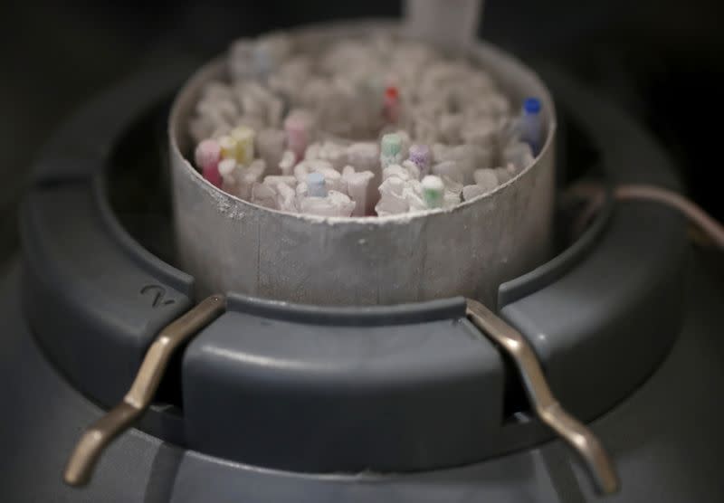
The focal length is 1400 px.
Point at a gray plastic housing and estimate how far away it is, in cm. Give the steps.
Position in the image: (347, 354)
Edges: (26, 313), (673, 336)
Size in the image = sqrt((673 - 26)^2 + (336 - 313)^2) = 647 px
Actual size: about 14.1 cm
Distance from the camera = focal length * actual size / size in the image = 1400 * 14.1 / 647 = 30.5 cm
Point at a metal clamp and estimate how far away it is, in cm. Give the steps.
Position in the image: (545, 396)
Edges: (469, 298), (617, 490)
Size in the image = sqrt((617 - 469)^2 + (490 - 298)^2) = 242 px
Actual size: about 5.1 cm
Distance from the camera = focal length * actual size / size in the image = 1400 * 5.1 / 242 = 29.5 cm
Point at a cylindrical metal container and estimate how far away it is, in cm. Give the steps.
Position in the image: (365, 242)
Edges: (177, 232), (552, 210)
Size in the image = sqrt((552 - 177)^2 + (232 - 210)^2) = 376 px
Actual size: about 8.4 cm
Distance from the camera = focal length * actual size / size in the image = 1400 * 8.4 / 376 = 31.3 cm
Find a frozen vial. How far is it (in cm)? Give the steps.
Position in the image: (531, 124)
Edges: (530, 98), (534, 154)
Size in the image = sqrt((534 - 530)^2 + (154 - 98)^2) = 56 px
Actual size: about 1.4 cm
Distance from the camera = focal length * actual size / size in the image = 1400 * 1.4 / 56 = 35.0 cm
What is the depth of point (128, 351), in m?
0.306
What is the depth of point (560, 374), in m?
0.303
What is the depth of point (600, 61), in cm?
45.5
